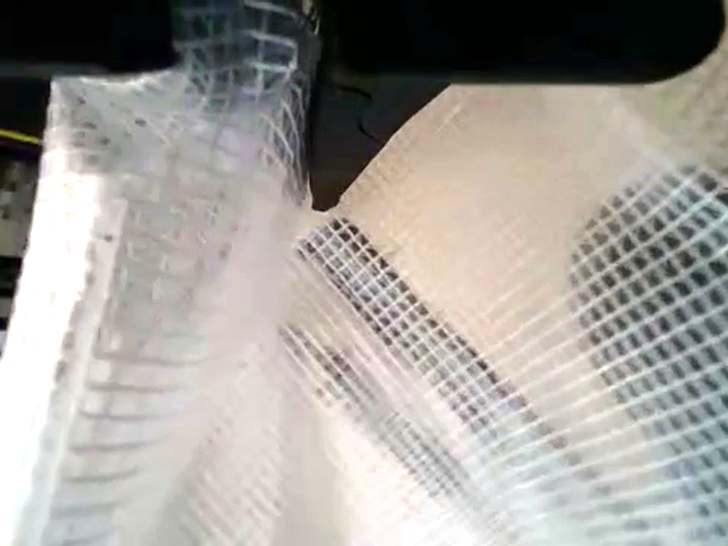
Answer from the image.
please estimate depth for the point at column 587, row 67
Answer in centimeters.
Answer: 3.5 cm
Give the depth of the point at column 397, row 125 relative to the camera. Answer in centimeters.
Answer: 6.8 cm
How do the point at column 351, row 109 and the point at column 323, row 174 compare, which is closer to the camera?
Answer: the point at column 351, row 109
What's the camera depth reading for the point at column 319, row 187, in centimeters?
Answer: 9.2 cm
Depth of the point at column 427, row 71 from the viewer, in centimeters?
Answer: 3.5 cm
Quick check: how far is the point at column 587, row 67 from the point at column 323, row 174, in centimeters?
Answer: 5.6 cm
